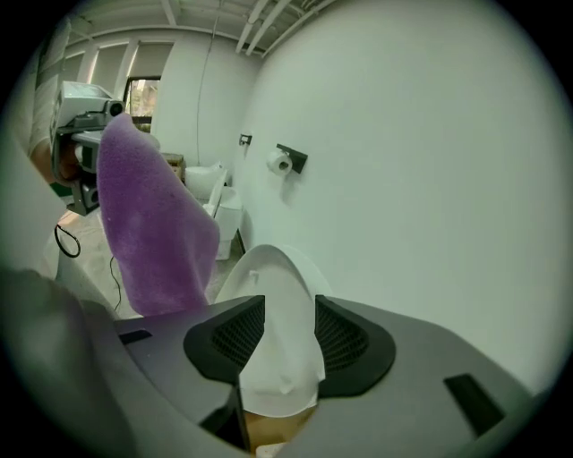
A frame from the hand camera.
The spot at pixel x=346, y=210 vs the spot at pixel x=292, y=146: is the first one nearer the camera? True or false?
True
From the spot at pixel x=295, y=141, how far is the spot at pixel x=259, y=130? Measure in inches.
Around 30.3 inches
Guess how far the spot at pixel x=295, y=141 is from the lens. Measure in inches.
Around 24.9 inches
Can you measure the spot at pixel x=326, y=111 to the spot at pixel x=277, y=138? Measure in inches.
Around 16.9 inches
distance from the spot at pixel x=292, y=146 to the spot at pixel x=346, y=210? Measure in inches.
Around 19.4 inches
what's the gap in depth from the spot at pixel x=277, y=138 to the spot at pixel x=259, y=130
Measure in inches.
Around 12.7 inches
